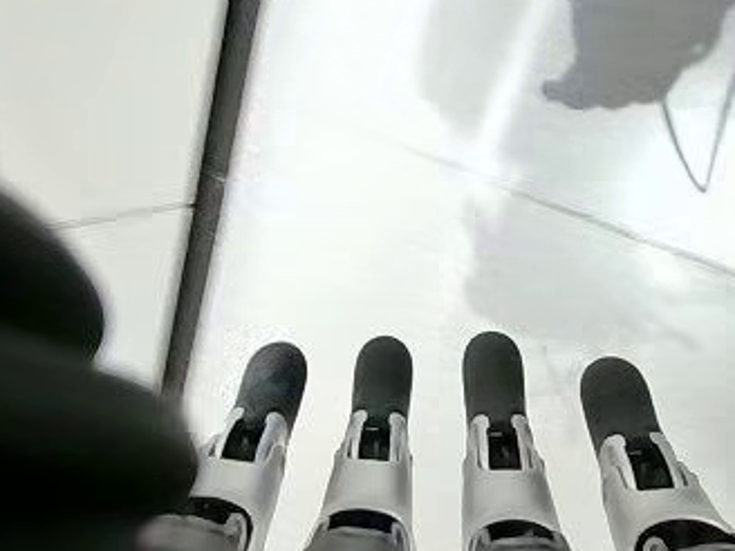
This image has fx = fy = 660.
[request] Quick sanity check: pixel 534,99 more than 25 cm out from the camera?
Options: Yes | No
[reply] Yes
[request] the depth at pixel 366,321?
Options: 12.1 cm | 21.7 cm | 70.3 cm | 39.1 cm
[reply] 70.3 cm
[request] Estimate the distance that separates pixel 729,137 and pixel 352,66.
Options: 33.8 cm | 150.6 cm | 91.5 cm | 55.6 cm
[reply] 33.8 cm
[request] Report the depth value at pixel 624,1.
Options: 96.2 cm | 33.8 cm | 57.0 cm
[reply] 57.0 cm
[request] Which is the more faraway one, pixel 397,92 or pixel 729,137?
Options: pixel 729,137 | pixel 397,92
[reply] pixel 397,92
